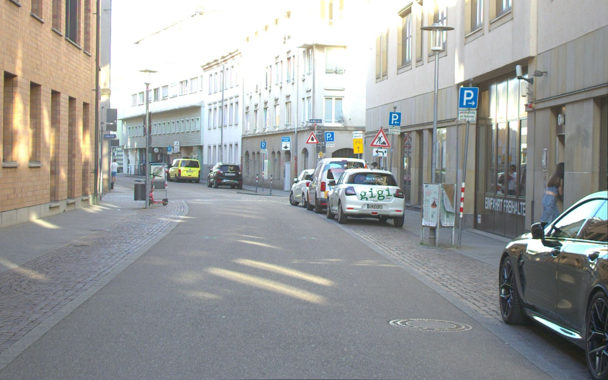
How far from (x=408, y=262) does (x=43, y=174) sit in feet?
45.8

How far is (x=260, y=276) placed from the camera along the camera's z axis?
13683mm

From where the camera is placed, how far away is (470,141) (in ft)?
103

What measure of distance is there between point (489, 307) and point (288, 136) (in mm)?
55229

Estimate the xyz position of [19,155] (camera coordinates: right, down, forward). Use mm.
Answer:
(-6702, -717, 25708)

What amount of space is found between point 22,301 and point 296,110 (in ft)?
176

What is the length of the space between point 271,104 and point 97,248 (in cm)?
5385

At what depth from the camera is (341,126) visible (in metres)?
46.7

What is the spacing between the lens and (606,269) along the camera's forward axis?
7588 millimetres

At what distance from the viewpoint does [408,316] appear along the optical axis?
10636 mm

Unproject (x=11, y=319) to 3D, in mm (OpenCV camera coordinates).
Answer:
(-2743, 1255, 10251)

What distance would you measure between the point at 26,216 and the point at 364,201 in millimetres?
8570

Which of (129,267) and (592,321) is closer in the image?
(592,321)

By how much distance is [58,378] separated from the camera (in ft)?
24.7

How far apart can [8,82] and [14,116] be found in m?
1.99

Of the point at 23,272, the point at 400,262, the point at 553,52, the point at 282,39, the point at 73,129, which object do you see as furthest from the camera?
the point at 282,39

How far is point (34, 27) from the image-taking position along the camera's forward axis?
2652 centimetres

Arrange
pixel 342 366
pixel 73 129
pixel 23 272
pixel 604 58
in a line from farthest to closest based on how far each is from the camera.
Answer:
pixel 73 129
pixel 604 58
pixel 23 272
pixel 342 366

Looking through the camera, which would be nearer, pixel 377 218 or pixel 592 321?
pixel 592 321

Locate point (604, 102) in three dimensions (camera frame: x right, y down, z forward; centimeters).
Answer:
(519, -142, 1861)

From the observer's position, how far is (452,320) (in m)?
10.6

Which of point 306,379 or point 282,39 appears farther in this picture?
point 282,39

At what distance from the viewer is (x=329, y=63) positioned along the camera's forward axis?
5798 centimetres
